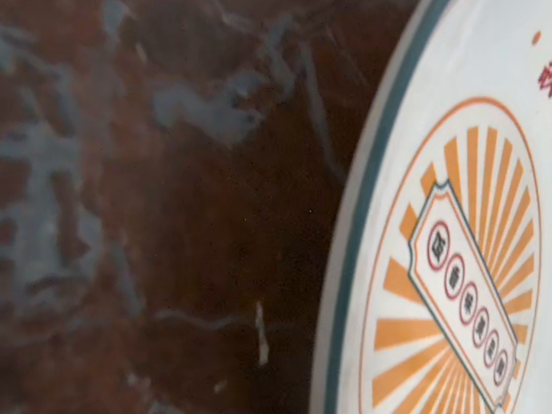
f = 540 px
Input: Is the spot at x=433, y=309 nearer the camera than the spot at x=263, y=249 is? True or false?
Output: False.
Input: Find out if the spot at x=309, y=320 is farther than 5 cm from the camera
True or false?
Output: True.
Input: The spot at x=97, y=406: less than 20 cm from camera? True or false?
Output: True.
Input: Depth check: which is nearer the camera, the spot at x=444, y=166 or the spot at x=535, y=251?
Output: The spot at x=444, y=166.
